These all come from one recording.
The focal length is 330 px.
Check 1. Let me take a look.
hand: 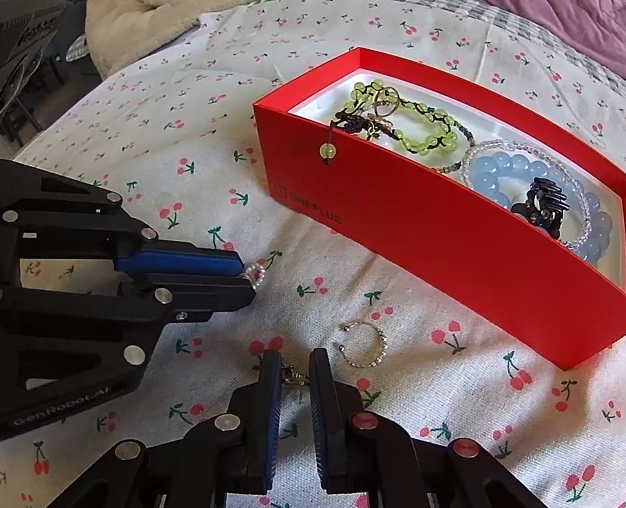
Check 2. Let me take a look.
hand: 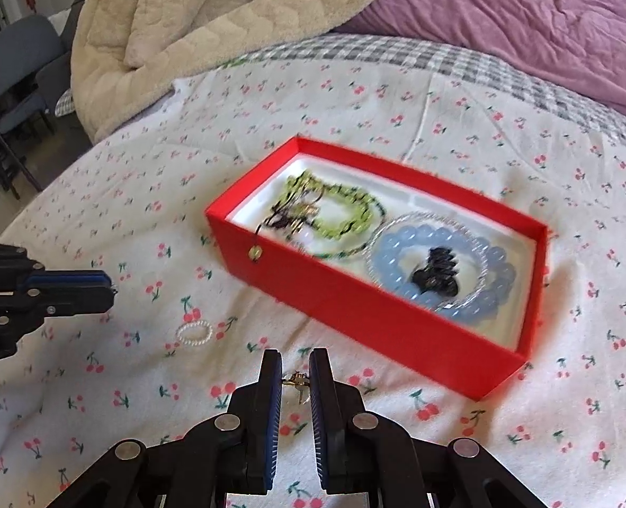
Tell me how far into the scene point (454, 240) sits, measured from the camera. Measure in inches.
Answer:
7 inches
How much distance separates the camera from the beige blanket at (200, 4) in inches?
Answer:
21 inches
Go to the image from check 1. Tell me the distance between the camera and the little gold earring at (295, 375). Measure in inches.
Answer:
5 inches
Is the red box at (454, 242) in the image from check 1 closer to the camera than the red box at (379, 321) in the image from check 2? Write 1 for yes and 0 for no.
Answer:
1
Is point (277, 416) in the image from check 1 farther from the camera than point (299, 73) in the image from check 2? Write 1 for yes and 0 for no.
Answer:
0
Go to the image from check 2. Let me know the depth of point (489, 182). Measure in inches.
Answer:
10 inches
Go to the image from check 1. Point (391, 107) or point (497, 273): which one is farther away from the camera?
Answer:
point (391, 107)
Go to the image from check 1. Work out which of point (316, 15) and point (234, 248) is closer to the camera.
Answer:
point (234, 248)
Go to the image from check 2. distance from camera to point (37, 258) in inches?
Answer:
11 inches
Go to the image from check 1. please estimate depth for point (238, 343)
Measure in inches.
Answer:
5 inches
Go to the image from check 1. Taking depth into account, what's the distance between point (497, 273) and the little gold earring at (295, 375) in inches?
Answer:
3 inches
